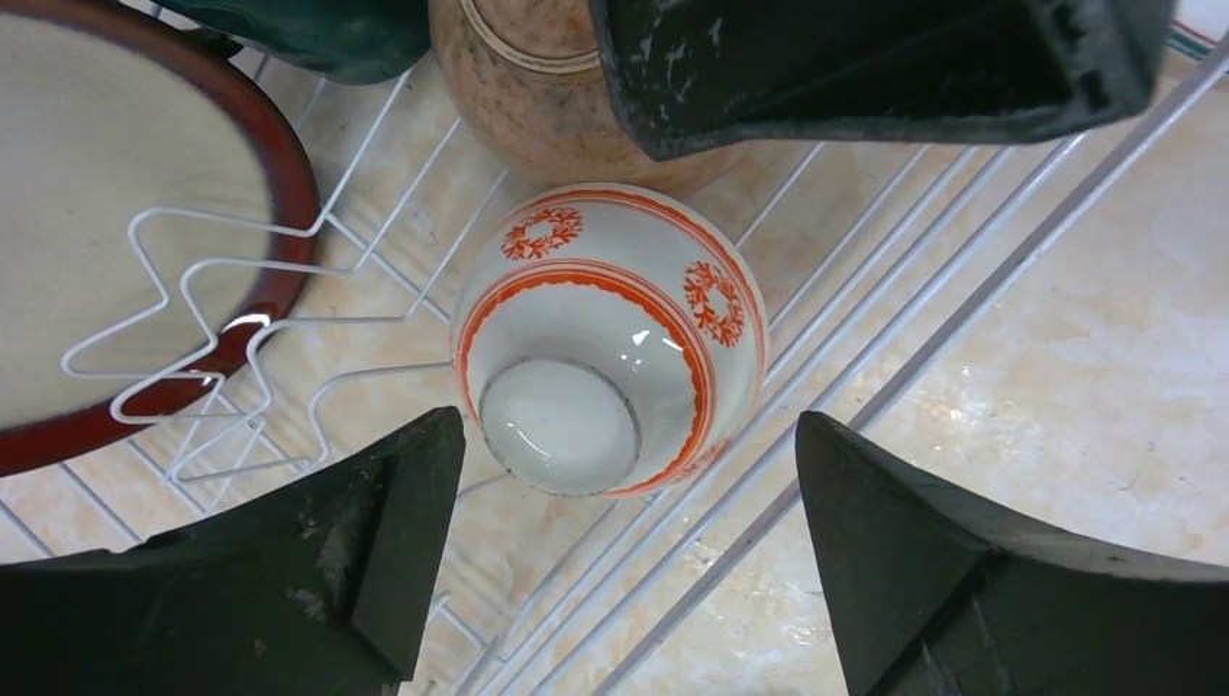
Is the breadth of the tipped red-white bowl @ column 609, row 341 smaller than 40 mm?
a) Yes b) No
b) No
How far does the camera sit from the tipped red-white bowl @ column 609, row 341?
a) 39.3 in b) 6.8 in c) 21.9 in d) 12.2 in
b) 6.8 in
